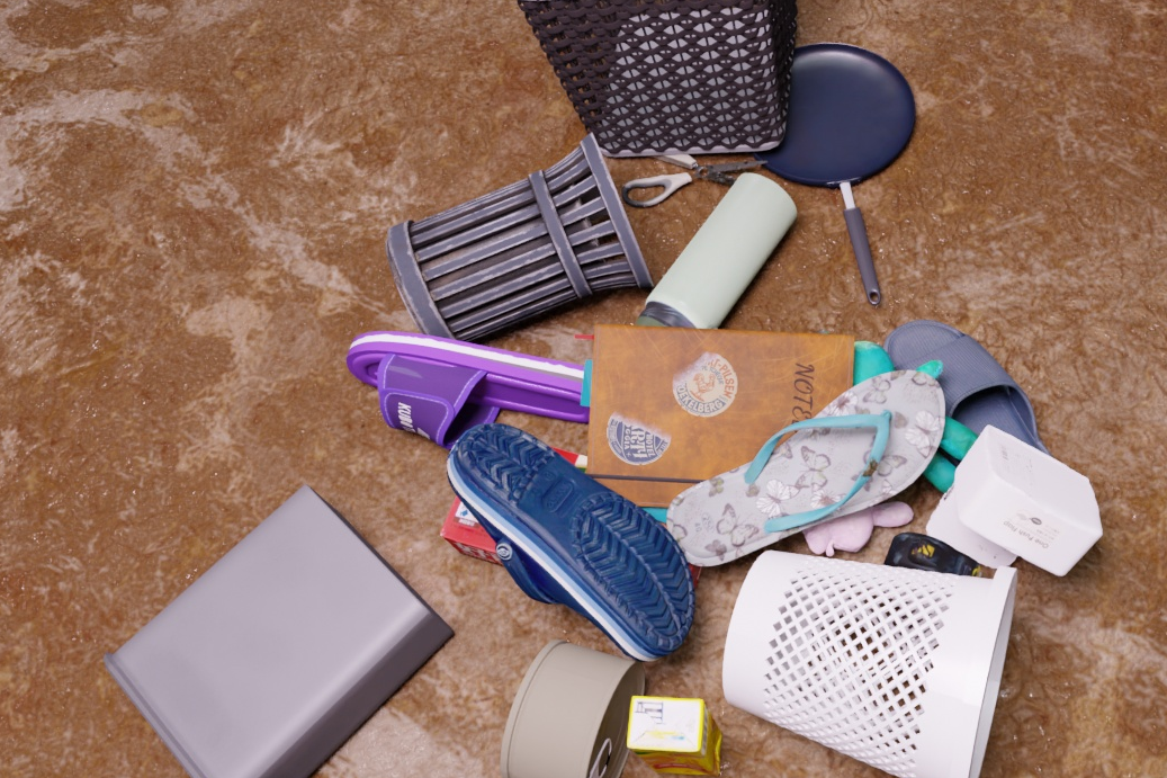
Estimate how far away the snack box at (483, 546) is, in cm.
96.2
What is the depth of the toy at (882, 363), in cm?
94.6
